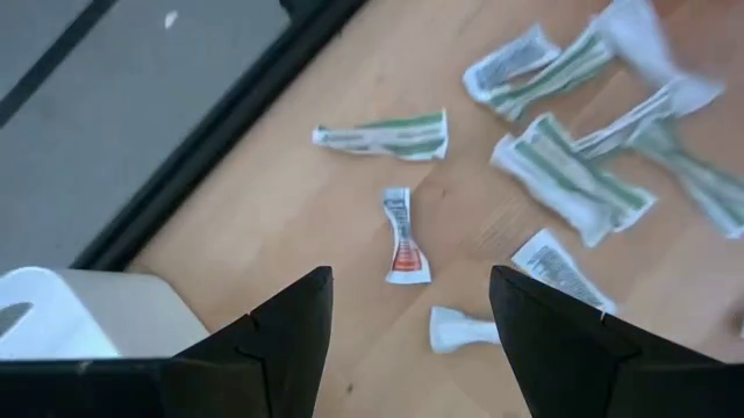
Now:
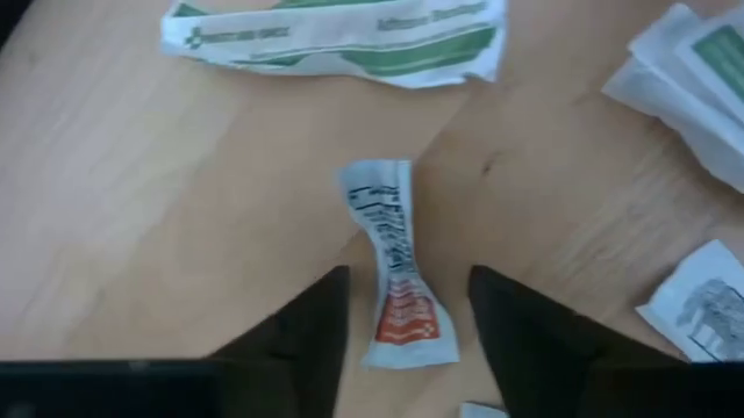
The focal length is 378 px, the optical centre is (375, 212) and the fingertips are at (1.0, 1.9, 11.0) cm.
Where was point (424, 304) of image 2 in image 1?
[415, 253]
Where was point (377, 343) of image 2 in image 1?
[393, 270]
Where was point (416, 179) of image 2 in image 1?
[412, 198]
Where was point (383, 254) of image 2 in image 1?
[397, 229]
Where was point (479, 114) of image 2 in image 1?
[440, 172]
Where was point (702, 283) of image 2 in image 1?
[540, 248]
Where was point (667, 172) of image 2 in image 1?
[520, 199]
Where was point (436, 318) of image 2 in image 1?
[420, 260]
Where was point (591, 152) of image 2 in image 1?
[487, 189]
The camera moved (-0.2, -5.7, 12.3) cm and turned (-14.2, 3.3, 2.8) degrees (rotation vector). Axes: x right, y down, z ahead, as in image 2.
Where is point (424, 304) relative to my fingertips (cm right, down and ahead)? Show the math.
Same point in image 1: (415, 253)
Lens distortion: small
Corrected for the turn = (415, 253) rotated by (14.2, -3.3, -2.8) degrees = (393, 157)
Parallax in y = 157 - 304 = -147 px
Pixels from centre = 157 - 212 = -55 px
Depth = (focal length · move down - pixels from centre · move ahead) / parallax = (378 · (-5.7) - (-55) · 12.3) / (-147) = (-2154.6 - (-676.5)) / (-147) = -1478.1 / (-147) = 10.1 cm
Right of the camera = (x - centre x) · depth / focal length = (424 - 375) · 10.1 / 378 = 1.3 cm
Down from the camera = (y - centre y) · depth / focal length = (304 - 212) · 10.1 / 378 = 2.5 cm
From the fingertips = (right, down, depth) - fingertips = (1.3, 2.5, 10.1) - (1.0, 1.9, 11.0) = (0.3, 0.6, -0.9) cm
Between the fingers? yes
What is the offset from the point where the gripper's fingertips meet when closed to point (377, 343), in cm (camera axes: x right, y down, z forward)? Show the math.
Same point in image 1: (393, 270)
Lens distortion: small
Corrected for the turn = (393, 270) rotated by (14.2, -3.3, -2.8) degrees = (372, 175)
Parallax in y = 175 - 343 = -168 px
Pixels from centre = 175 - 212 = -37 px
Depth = (focal length · move down - pixels from centre · move ahead) / parallax = (378 · (-5.7) - (-37) · 12.3) / (-168) = (-2154.6 - (-455.1)) / (-168) = -1699.5 / (-168) = 10.1 cm
Right of the camera = (x - centre x) · depth / focal length = (377 - 375) · 10.1 / 378 = 0.1 cm
Down from the camera = (y - centre y) · depth / focal length = (343 - 212) · 10.1 / 378 = 3.5 cm
From the fingertips = (right, down, depth) - fingertips = (0.1, 3.5, 10.1) - (1.0, 1.9, 11.0) = (-0.9, 1.6, -0.9) cm
Between the fingers? maybe
